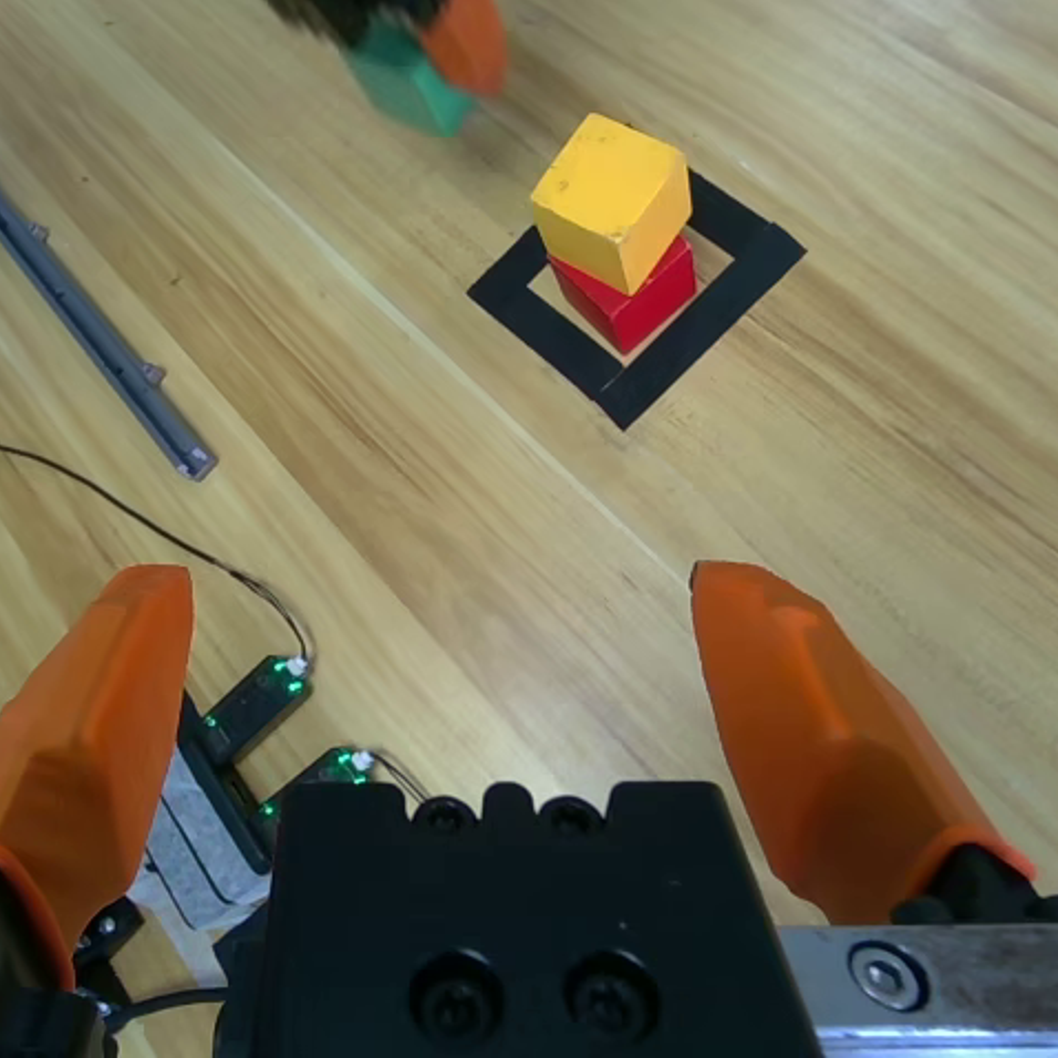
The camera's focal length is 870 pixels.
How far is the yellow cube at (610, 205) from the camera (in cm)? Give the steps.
Real size ≈ 5.2 cm
Opposite edges: (571, 265), (655, 139)
Size in the image = sqrt((655 - 571)^2 + (265 - 139)^2) = 151 px
Distance = focal length * real size / size in the image = 870 * 5.2 / 151 = 30.0 cm
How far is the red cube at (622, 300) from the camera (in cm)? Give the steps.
Real size ≈ 4.9 cm
Opposite edges: (577, 308), (695, 289)
Size in the image = sqrt((695 - 577)^2 + (308 - 289)^2) = 120 px
Distance = focal length * real size / size in the image = 870 * 4.9 / 120 = 35.5 cm
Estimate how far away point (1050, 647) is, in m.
0.30
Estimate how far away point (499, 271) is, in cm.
39.8
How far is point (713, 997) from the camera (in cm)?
6.6
